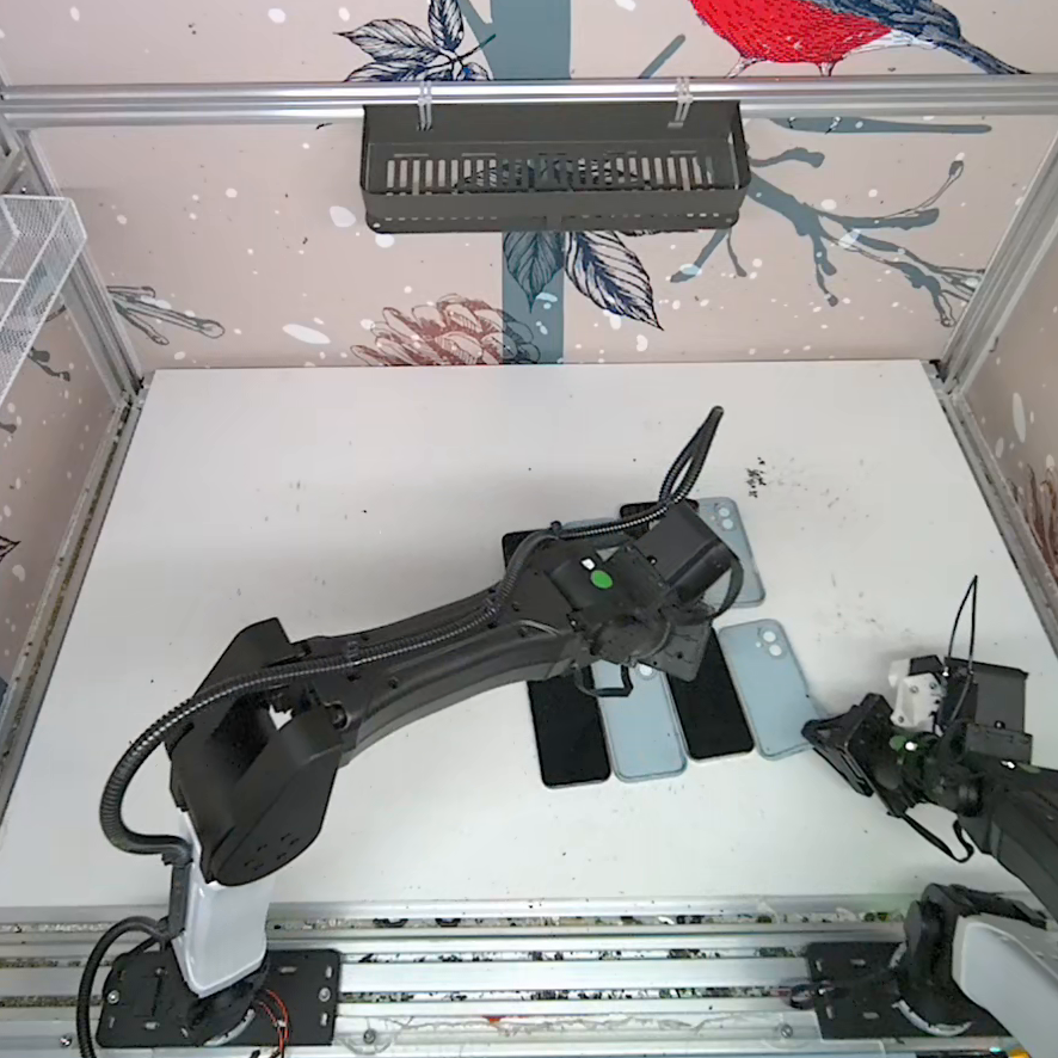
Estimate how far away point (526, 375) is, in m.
1.27
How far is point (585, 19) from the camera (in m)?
0.94
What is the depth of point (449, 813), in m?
0.86
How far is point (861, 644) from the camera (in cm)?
99.0
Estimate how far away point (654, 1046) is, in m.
0.72
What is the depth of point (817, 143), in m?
1.05
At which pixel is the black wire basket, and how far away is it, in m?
(561, 173), 1.091 m
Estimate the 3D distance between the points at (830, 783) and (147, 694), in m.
0.72
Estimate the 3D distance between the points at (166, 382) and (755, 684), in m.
0.89
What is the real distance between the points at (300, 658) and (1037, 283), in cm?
109.9
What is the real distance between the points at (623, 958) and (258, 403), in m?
0.83
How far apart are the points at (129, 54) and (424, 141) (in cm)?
33.7
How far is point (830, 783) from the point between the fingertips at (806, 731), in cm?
5.5
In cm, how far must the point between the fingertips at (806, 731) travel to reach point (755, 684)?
7.7
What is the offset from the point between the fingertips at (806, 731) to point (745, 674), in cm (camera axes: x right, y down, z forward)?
-4.4, -4.2, 6.5
